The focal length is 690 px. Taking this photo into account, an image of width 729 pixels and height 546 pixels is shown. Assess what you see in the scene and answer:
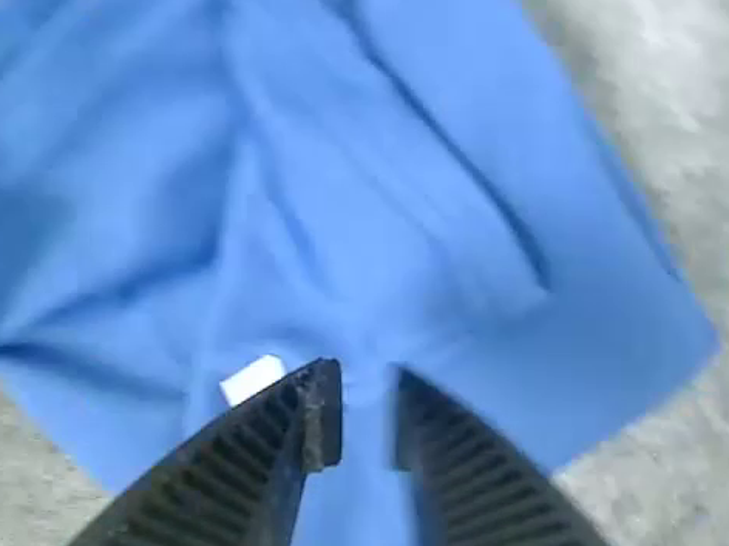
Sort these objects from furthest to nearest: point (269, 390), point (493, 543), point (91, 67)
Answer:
point (91, 67), point (269, 390), point (493, 543)

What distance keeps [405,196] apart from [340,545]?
111mm

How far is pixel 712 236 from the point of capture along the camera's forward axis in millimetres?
184

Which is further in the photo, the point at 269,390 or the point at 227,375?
the point at 227,375

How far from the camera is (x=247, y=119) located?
0.570 ft

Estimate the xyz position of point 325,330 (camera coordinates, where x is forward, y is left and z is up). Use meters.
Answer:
(0.190, 0.011, -0.016)

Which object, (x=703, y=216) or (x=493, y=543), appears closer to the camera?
(x=493, y=543)

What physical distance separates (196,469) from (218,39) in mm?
108

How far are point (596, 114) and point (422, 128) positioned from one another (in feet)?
0.145

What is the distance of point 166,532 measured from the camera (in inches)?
3.44

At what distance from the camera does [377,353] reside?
19.1 centimetres

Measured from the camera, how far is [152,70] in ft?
0.558

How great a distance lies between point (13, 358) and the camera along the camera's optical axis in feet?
0.635

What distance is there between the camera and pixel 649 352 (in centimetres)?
18.9

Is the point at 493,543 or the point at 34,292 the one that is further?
the point at 34,292

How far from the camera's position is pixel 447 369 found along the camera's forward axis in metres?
0.193

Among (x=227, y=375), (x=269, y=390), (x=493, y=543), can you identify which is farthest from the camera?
(x=227, y=375)

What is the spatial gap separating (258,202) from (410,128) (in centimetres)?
4.3

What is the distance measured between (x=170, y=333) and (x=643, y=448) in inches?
5.53

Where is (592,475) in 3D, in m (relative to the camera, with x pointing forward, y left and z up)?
(0.207, -0.068, -0.061)

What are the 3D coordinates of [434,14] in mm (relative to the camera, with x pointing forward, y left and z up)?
(165, -17, 61)

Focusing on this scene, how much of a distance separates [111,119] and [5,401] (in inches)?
3.42

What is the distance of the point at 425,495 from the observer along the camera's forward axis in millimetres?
96
